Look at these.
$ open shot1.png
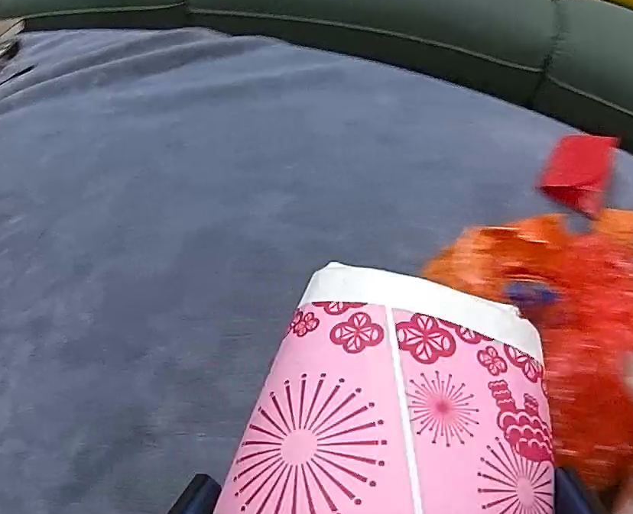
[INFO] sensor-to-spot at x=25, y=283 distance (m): 0.267
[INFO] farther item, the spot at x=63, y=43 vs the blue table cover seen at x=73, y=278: spot at x=63, y=43
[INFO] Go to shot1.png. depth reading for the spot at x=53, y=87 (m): 0.416
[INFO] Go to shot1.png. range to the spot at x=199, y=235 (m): 0.288
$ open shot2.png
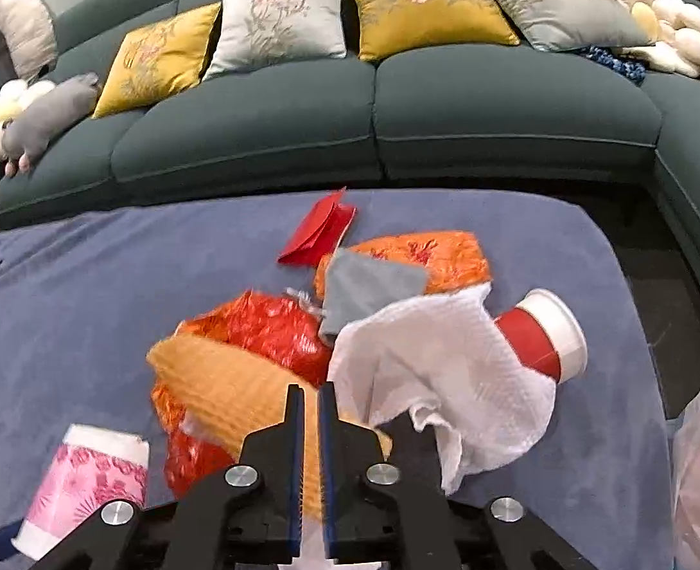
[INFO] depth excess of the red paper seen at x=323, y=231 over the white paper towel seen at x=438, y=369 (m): 0.169
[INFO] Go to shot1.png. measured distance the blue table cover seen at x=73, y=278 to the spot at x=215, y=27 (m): 0.766
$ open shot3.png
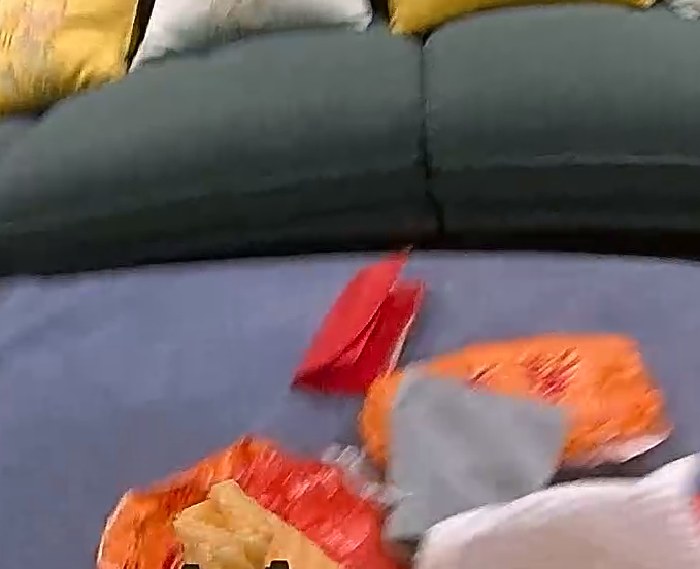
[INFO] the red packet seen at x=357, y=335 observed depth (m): 0.332
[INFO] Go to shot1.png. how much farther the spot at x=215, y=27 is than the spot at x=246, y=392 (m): 0.638
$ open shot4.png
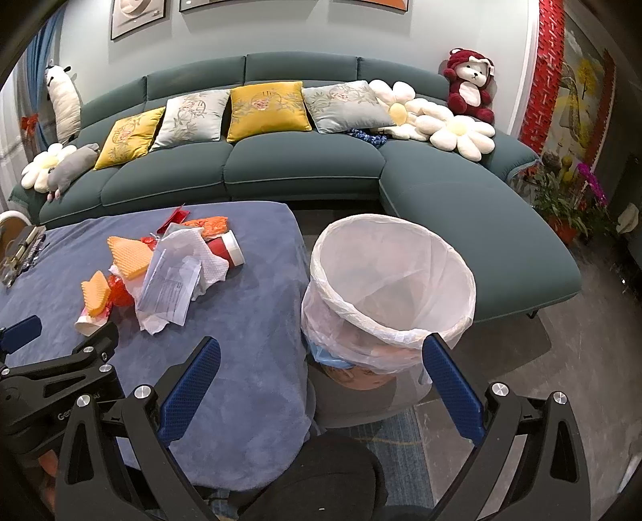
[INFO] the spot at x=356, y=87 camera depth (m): 1.114
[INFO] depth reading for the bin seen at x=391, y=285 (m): 0.490
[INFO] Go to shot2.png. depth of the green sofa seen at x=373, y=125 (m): 0.800
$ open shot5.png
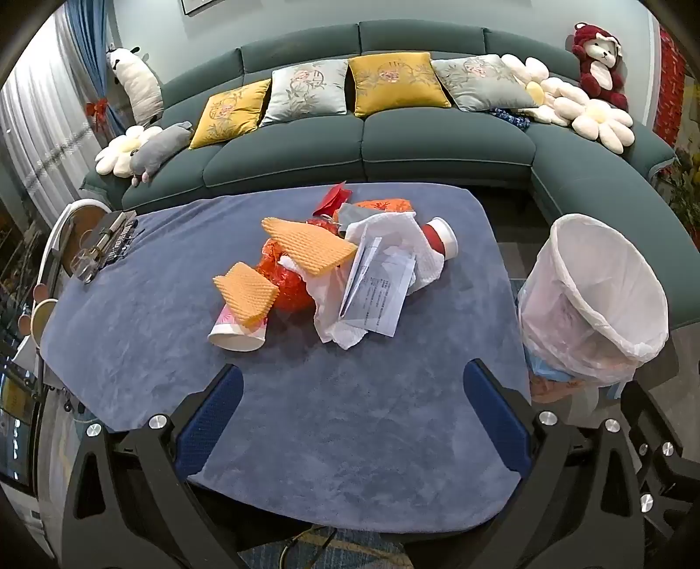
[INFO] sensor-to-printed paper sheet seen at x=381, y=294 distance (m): 0.327
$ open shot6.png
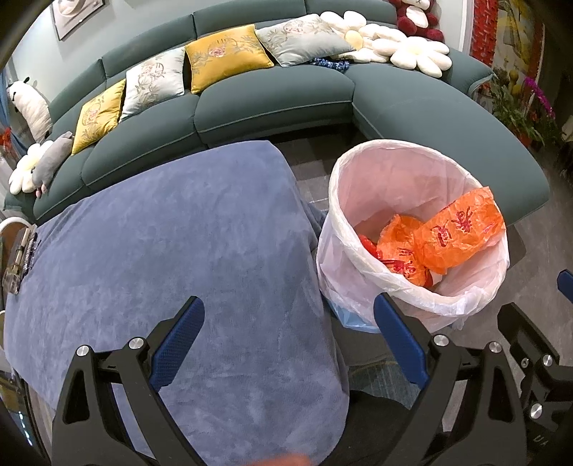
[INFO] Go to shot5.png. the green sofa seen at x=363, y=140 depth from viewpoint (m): 0.899
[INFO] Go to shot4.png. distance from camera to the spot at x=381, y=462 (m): 0.530
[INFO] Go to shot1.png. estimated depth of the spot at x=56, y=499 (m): 0.187
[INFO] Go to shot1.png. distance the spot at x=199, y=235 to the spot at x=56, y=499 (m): 0.174
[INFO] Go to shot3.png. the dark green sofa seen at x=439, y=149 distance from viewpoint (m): 0.809
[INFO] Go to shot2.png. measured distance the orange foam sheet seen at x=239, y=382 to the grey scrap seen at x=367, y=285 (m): 0.132
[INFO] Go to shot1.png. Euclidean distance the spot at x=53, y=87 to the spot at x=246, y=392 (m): 0.399
